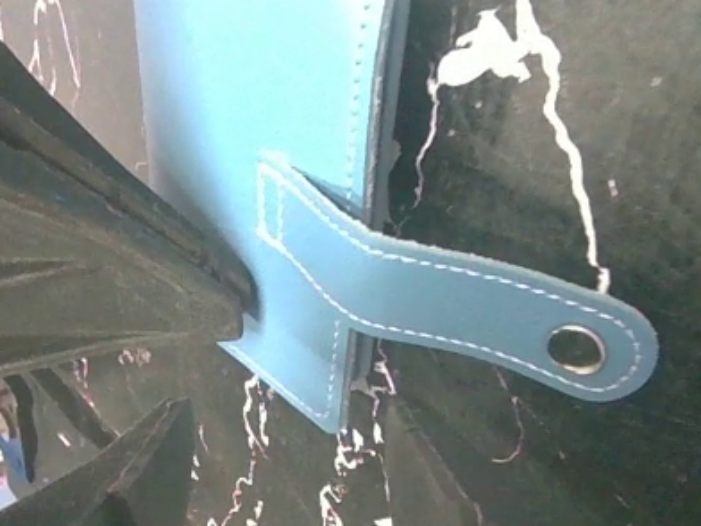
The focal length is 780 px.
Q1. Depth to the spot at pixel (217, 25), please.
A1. Somewhere near 158 mm.

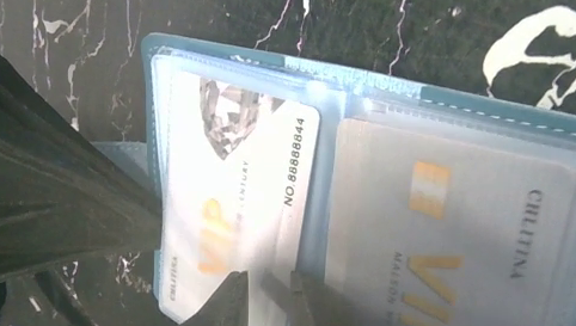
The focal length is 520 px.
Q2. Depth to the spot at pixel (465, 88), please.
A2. Somewhere near 116 mm.

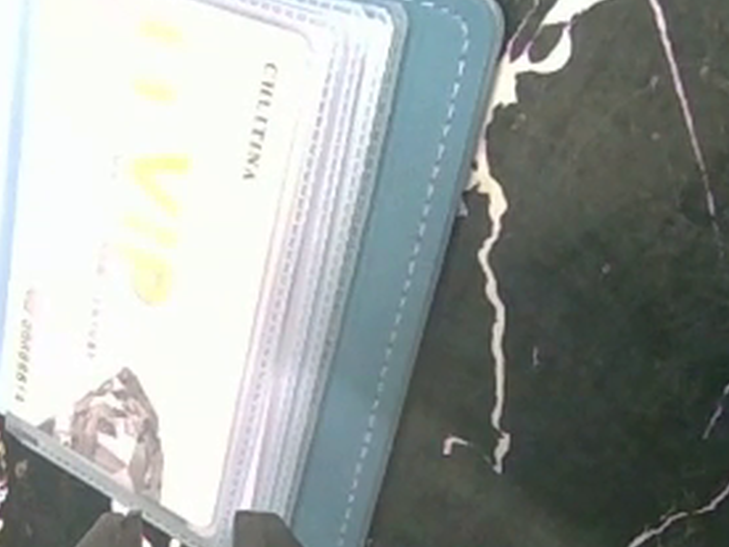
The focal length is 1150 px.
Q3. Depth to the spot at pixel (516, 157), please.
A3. Somewhere near 168 mm.

